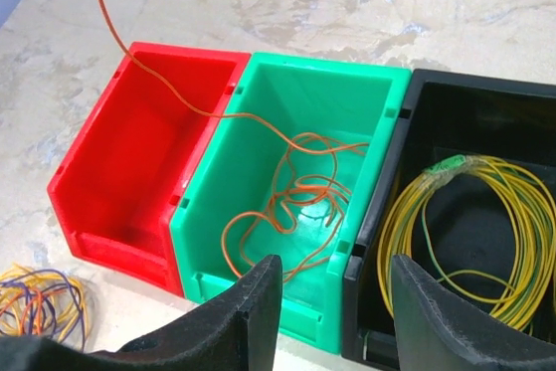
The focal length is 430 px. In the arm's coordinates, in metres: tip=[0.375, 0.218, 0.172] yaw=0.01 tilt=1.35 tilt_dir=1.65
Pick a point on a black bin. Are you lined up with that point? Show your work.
Black bin: pixel (547, 126)
Spot straight below the gripper: (403, 340)
Error right in the image: about 0.104 m
Error up in the image: about 0.116 m
Image right, in the arm's axes = (cos(yaw), sin(yaw)) = (cos(0.01), sin(0.01)) = (1.000, 0.010)
Image up, in the arm's axes = (-sin(yaw), cos(yaw)) = (-0.010, 1.000)
Move = error right * image right + error up * image up = 0.104 * (1.000, 0.010) + 0.116 * (-0.010, 1.000) = (0.103, 0.117) m
Target = tip + move = (0.375, 0.218) + (0.103, 0.117) = (0.478, 0.335) m
Distance to move = sqrt(0.103^2 + 0.117^2) = 0.156 m
Lined up (within 0.02 m)? 0.156 >= 0.02, so no
